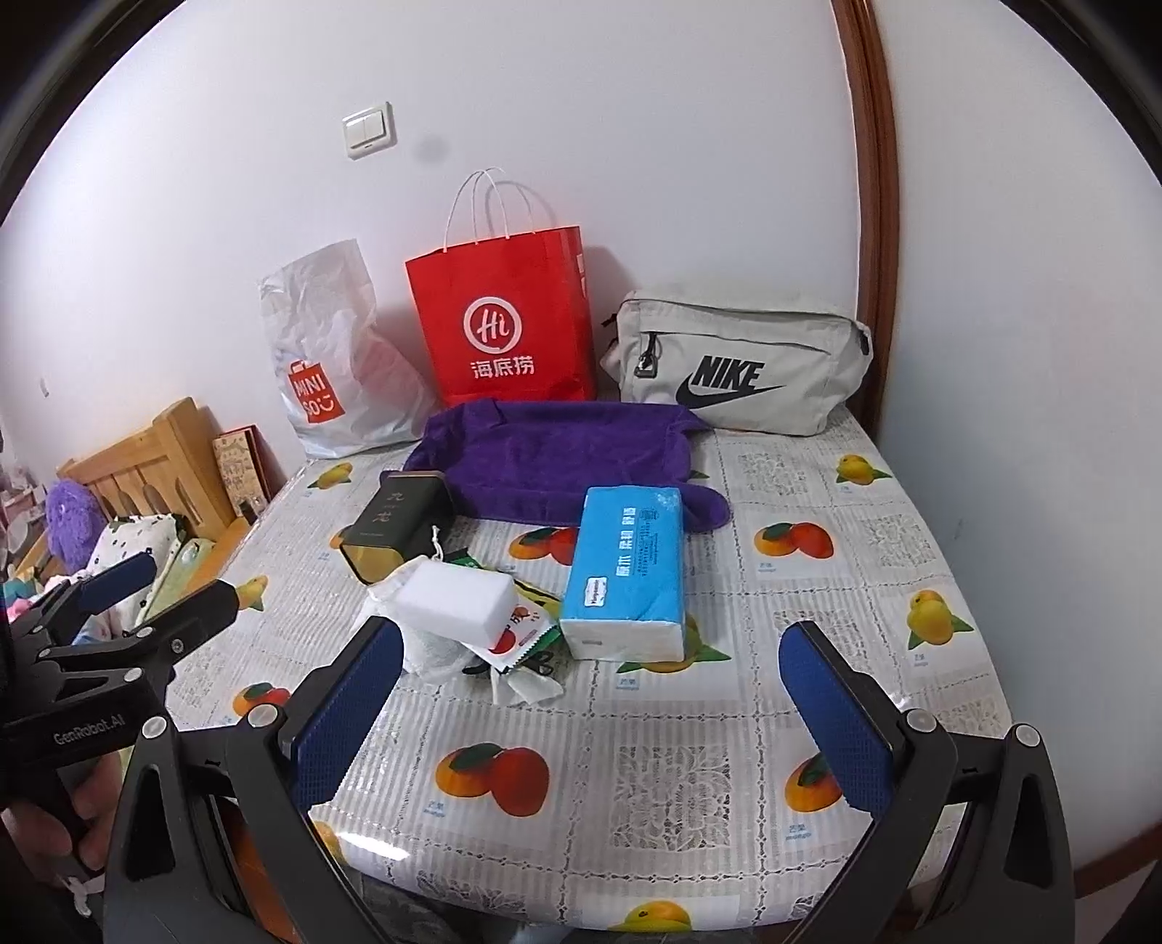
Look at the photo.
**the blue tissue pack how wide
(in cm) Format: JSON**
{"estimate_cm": 8.6}

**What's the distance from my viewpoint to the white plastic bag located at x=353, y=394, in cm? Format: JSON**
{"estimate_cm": 56.1}

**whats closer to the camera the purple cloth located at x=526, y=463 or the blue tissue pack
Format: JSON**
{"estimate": "blue tissue pack"}

